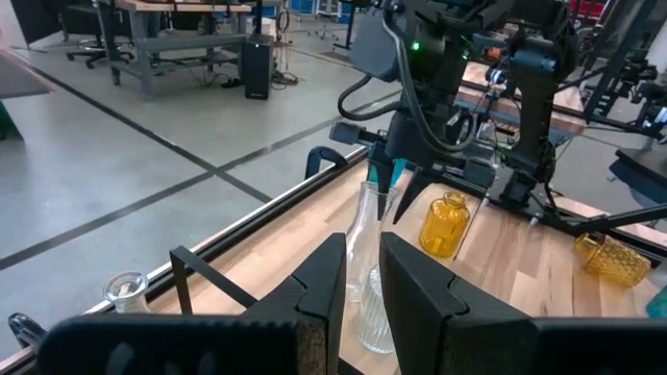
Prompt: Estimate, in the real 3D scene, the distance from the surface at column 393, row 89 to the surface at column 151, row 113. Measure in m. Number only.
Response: 3.14

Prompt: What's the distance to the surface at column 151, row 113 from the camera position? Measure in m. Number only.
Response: 3.03

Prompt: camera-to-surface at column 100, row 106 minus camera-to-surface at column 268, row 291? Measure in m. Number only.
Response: 2.51

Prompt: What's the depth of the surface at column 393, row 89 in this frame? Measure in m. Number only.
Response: 4.80

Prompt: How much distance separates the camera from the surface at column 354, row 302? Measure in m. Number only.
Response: 0.42

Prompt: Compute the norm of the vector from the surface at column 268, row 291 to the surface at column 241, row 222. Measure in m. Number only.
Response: 0.15

